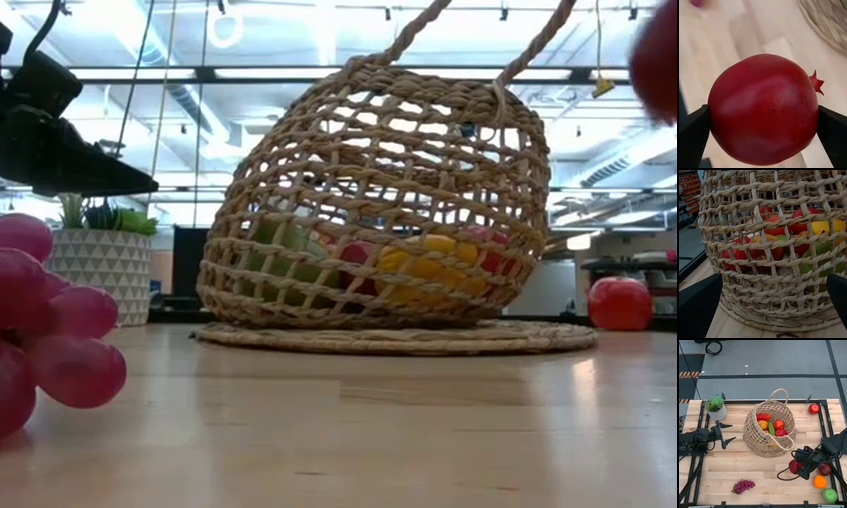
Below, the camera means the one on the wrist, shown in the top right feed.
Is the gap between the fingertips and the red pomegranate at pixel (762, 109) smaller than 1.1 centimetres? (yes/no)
no

